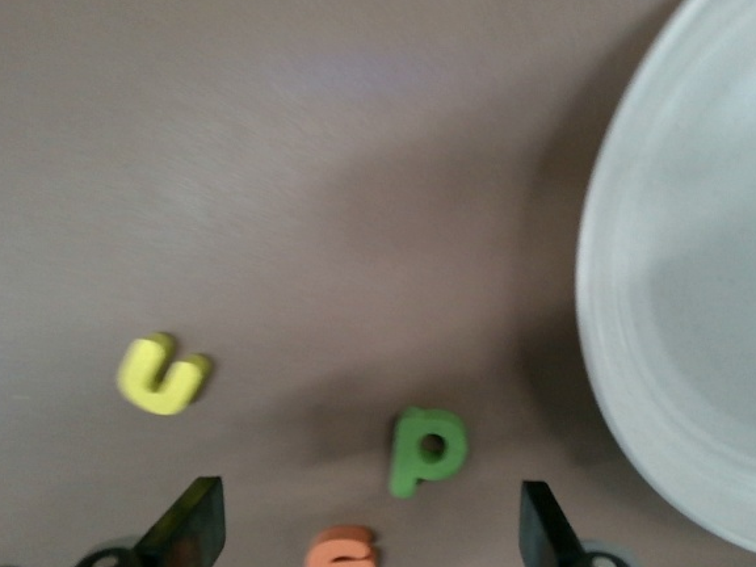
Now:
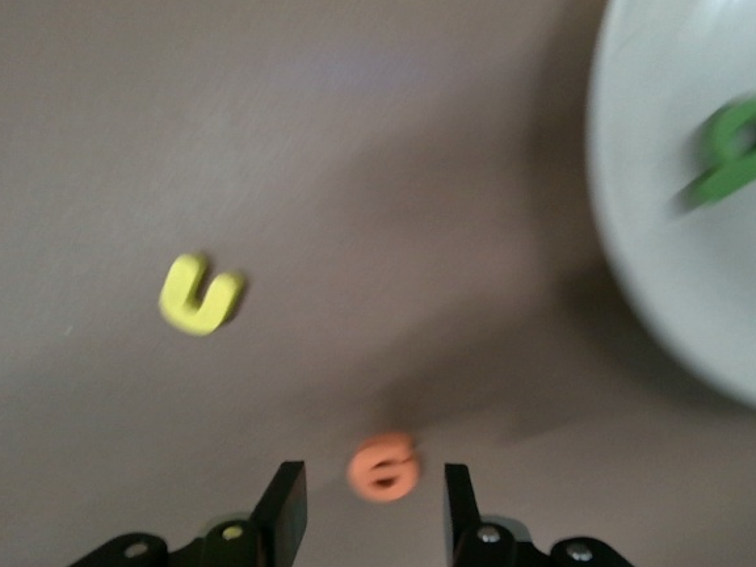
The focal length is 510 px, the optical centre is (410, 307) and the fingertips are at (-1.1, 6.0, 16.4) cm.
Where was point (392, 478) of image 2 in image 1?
out of view
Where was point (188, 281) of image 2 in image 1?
[149, 361]
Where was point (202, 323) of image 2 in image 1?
[164, 404]
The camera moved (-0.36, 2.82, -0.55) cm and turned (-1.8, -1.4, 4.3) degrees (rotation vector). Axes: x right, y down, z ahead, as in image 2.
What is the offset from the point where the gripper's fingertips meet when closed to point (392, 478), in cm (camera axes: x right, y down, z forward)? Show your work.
In image 1: out of view, so can't triangulate
Estimated depth ≈ 20.1 cm
Right of the camera = (x - centre x) · depth / focal length = (392 - 410) · 20.1 / 510 = -0.7 cm
Down from the camera = (y - centre y) · depth / focal length = (478 - 307) · 20.1 / 510 = 6.7 cm
Offset = (right, down, depth) - fingertips = (-0.7, 6.7, 20.1) - (-1.1, 6.0, 16.4) = (0.4, 0.7, 3.7) cm
Would closing now pinch that exact spot? no
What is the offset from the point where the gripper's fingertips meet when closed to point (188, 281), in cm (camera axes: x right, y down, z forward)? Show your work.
In image 1: (149, 361)
Lens distortion: small
Corrected for the turn = (149, 361) rotated by (1.8, 1.4, -4.3) degrees = (169, 363)
Disparity in y = 363 - 281 = 82 px
Pixels from centre = 363 - 307 = 56 px
Depth = (focal length · move down - pixels from centre · move ahead) / disparity = (510 · 2.82 - 56 · (-0.55)) / 82 = (1438.2 - (-30.8)) / 82 = 1469 / 82 = 17.9 cm
Right of the camera = (x - centre x) · depth / focal length = (188 - 410) · 17.9 / 510 = -7.8 cm
Down from the camera = (y - centre y) · depth / focal length = (281 - 307) · 17.9 / 510 = -0.9 cm
Offset = (right, down, depth) - fingertips = (-7.8, -0.9, 17.9) - (-1.1, 6.0, 16.4) = (-6.7, -6.9, 1.5) cm
Would closing now pinch that exact spot? no
